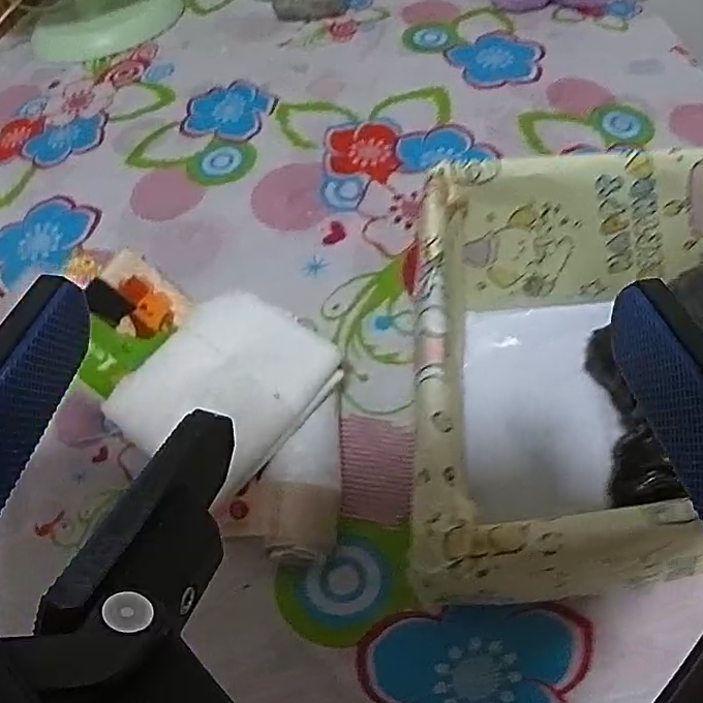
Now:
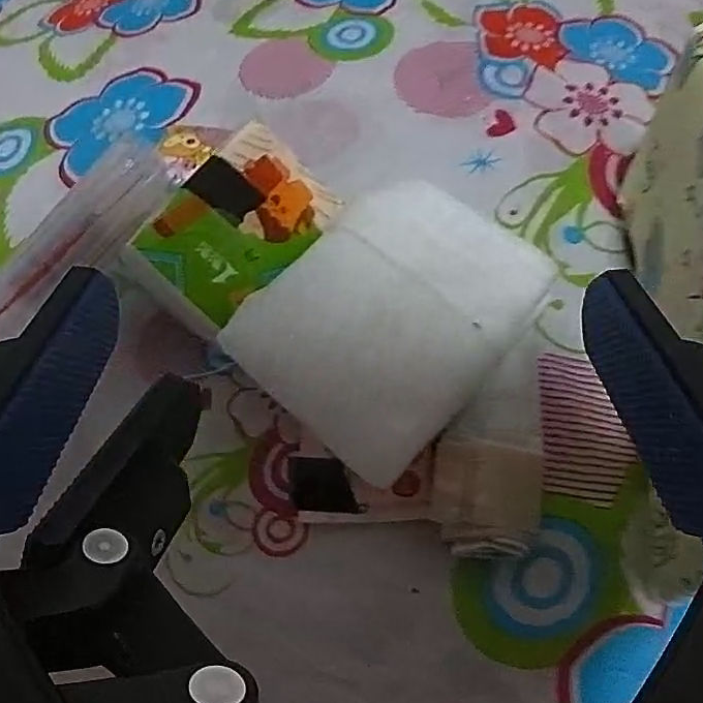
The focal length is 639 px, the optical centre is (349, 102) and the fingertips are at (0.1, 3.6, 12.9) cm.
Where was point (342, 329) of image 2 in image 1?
[181, 400]
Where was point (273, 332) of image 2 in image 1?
[136, 402]
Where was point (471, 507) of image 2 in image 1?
[278, 527]
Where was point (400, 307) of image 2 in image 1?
[222, 384]
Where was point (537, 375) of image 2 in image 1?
[338, 432]
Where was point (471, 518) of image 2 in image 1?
[278, 535]
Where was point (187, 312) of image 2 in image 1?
[85, 391]
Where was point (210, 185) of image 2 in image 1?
[93, 298]
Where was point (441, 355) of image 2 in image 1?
[251, 418]
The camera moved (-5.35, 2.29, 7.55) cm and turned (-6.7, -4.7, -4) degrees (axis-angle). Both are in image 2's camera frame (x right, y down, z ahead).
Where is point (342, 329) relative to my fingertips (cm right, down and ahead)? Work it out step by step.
In image 1: (181, 400)
Lens distortion: too large to triangulate
Estimated depth ≈ 17.3 cm
Right of the camera ≈ -0.2 cm
Down from the camera ≈ 6.4 cm
Offset = (right, down, depth) - fingertips = (-0.2, 6.4, 17.3) - (0.1, 3.6, 12.9) = (-0.3, 2.8, 4.4) cm
Is that point where the fingertips would close? no
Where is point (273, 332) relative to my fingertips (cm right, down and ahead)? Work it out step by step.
In image 1: (136, 402)
Lens distortion: too large to triangulate
Estimated depth ≈ 17.7 cm
Right of the camera ≈ -2.2 cm
Down from the camera ≈ 6.7 cm
Offset = (right, down, depth) - fingertips = (-2.2, 6.7, 17.7) - (0.1, 3.6, 12.9) = (-2.3, 3.1, 4.8) cm
Is that point where the fingertips would close? no
